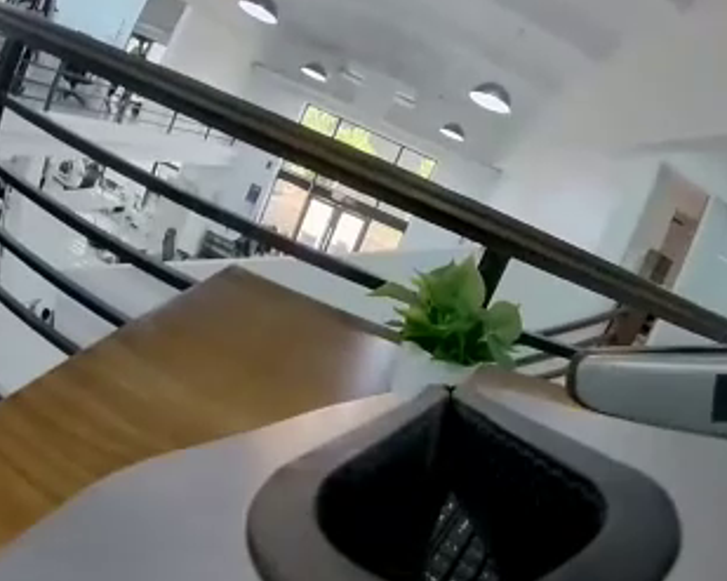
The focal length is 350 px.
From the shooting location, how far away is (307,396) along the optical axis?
421 millimetres

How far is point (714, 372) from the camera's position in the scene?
0.089m

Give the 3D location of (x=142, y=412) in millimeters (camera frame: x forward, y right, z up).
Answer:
(306, -196, -112)

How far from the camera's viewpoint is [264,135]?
24.96 inches

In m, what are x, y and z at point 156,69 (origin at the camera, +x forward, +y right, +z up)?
(0.622, -0.450, 0.425)

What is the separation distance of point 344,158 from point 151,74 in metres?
0.452

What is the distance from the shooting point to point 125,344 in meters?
0.369

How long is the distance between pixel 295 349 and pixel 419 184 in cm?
36.9

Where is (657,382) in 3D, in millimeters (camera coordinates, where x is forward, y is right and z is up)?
(103, 103, -39)

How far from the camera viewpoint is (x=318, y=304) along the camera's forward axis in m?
0.656

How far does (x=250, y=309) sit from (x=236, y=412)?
0.215 m

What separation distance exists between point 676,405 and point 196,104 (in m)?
0.802

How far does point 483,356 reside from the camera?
0.416 meters

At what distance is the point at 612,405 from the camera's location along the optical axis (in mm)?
115

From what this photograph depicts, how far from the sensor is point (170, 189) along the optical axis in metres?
0.737

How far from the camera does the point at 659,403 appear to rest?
102 millimetres
